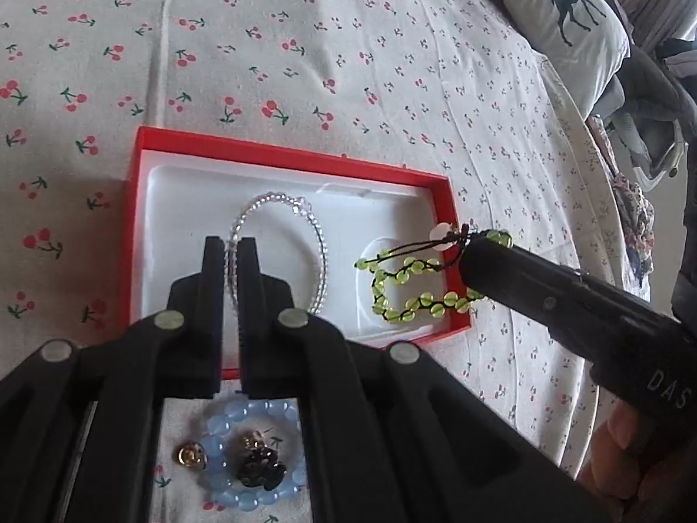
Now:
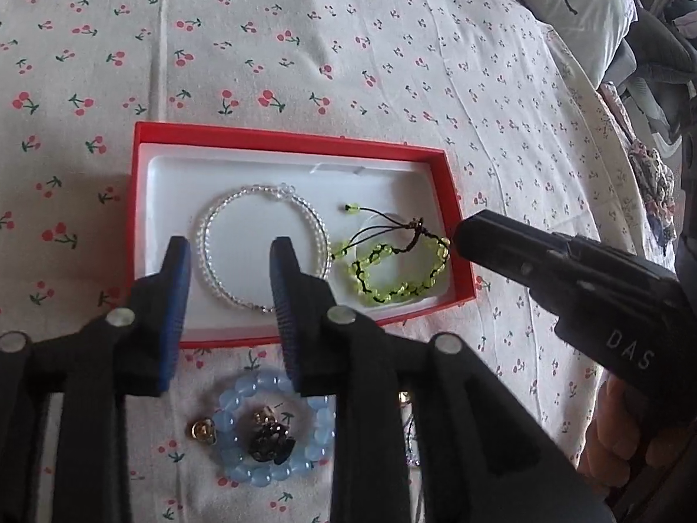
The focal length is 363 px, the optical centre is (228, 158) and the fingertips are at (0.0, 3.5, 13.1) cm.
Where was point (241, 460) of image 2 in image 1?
[230, 485]
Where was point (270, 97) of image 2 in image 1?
[274, 108]
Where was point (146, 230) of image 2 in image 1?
[144, 244]
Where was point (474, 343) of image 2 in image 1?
[458, 369]
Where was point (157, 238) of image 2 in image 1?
[154, 252]
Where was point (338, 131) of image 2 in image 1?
[340, 148]
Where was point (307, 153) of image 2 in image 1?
[314, 171]
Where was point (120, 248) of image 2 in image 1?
[111, 261]
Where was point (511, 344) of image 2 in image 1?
[494, 370]
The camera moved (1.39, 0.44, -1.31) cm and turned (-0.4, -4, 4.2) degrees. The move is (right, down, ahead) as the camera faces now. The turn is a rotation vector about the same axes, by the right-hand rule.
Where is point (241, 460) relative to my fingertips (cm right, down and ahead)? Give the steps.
In image 1: (230, 485)
Lens distortion: too large to triangulate
Depth by eye ≈ 13.7 cm
Right of the camera ≈ 0.7 cm
Down from the camera ≈ 15.3 cm
From the fingertips = (right, down, depth) - fingertips = (0.7, 15.3, 13.7) - (0.0, 3.5, 13.1) = (0.7, 11.8, 0.6) cm
Between the fingers? no
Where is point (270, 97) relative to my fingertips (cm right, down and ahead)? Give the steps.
In image 1: (274, 108)
Lens distortion: small
Without the rotation = (274, 108) rotated by (0.4, 4, -4.2) degrees = (296, 101)
Disparity in x = 296 - 270 = 26 px
Pixels from centre = 296 - 228 = 68 px
Depth = (focal length × move right - pixels from centre × move ahead) / disparity = (363 × 1.39 - 68 × (-1.31)) / 26 = (504.57 - (-89.08)) / 26 = 593.65 / 26 = 22.8 cm
Right of the camera = (x - centre x) × depth / focal length = (270 - 228) × 22.8 / 363 = 2.6 cm
Down from the camera = (y - centre y) × depth / focal length = (97 - 158) × 22.8 / 363 = -3.8 cm
From the fingertips = (right, down, depth) - fingertips = (2.6, -3.8, 22.8) - (0.0, 3.5, 13.1) = (2.6, -7.3, 9.7) cm
Between the fingers? no
